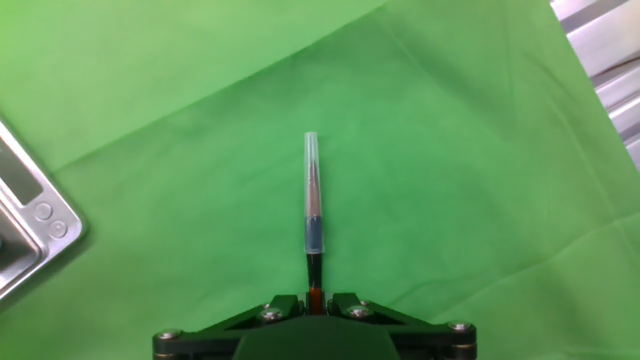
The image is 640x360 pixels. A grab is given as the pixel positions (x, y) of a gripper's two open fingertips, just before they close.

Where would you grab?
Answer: [[290, 241], [337, 232]]

